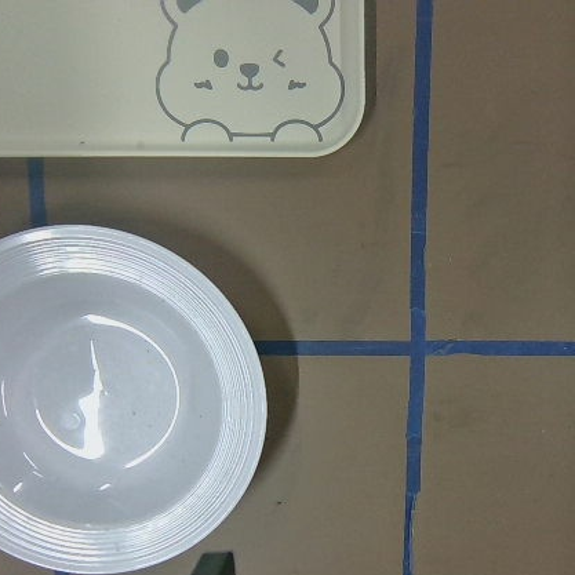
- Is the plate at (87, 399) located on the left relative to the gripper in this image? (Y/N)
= Y
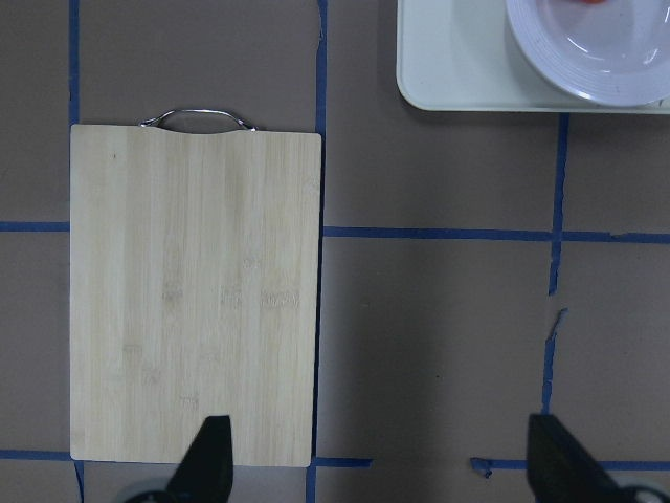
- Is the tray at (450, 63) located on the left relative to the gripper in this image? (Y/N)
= N
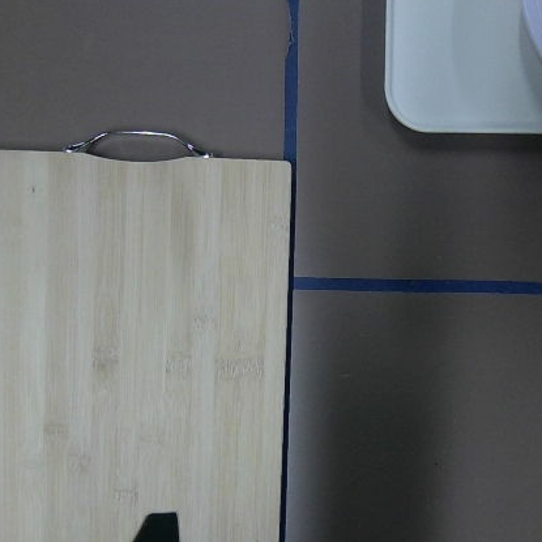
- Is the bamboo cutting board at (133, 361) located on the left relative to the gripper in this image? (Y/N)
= Y
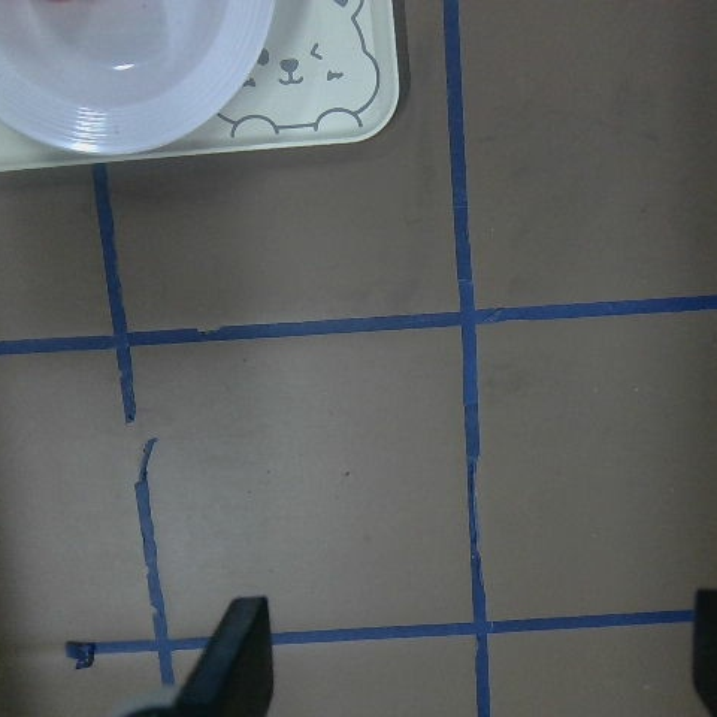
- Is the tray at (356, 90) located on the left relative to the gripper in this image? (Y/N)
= Y
